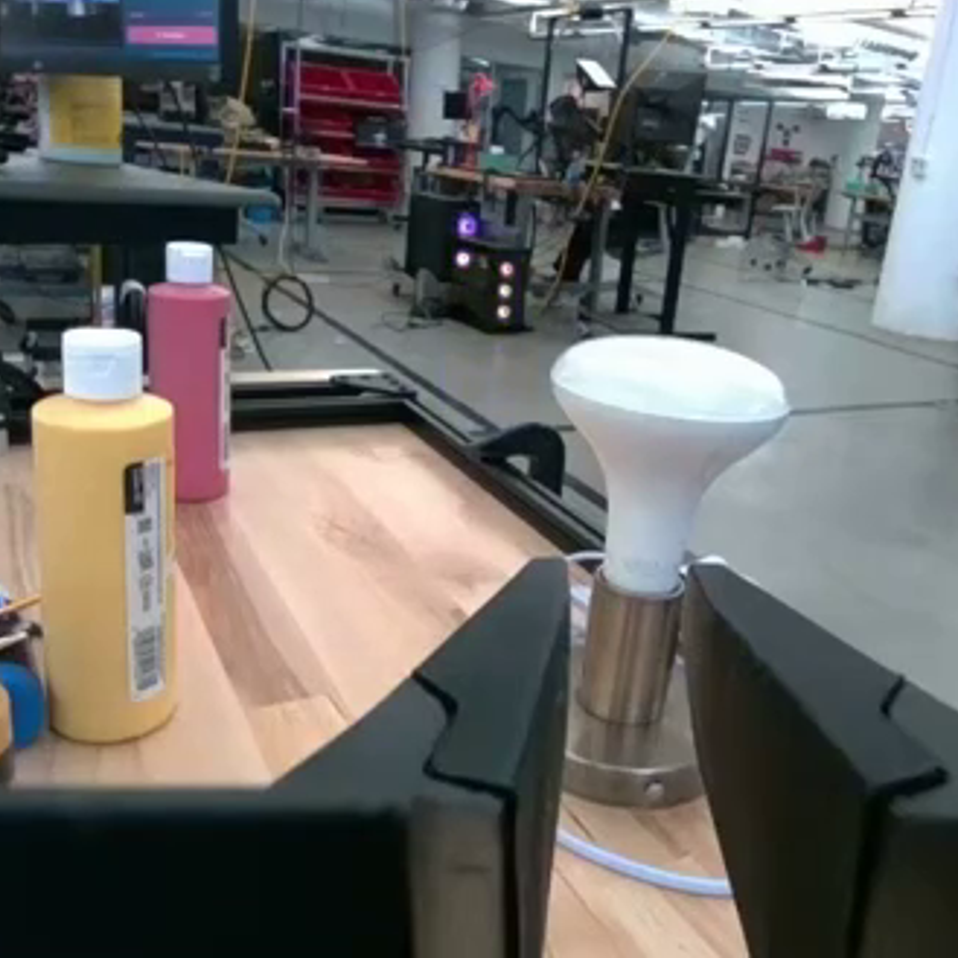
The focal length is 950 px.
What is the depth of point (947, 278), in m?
6.111
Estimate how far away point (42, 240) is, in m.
1.033
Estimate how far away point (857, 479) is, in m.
3.657
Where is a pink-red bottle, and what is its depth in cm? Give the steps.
Location: (184, 342)
Edges: (185, 499), (190, 243)
Size in pixels = √((190 - 185)² + (499 - 243)²) = 256 px
Physical size ≈ 16.4 cm
Depth = focal length · physical size / size in pixels = 950 · 16.4 / 256 = 60.9 cm
